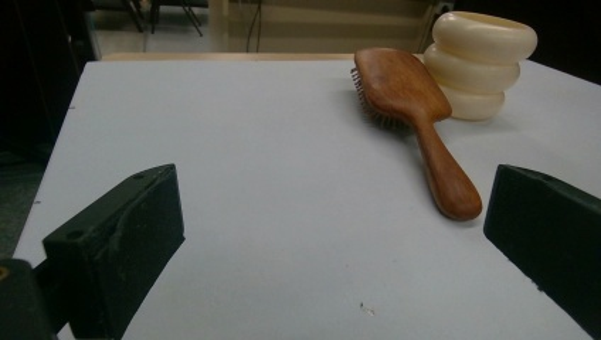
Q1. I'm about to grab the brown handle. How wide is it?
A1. about 0.026 meters

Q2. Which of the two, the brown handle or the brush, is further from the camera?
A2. the brush

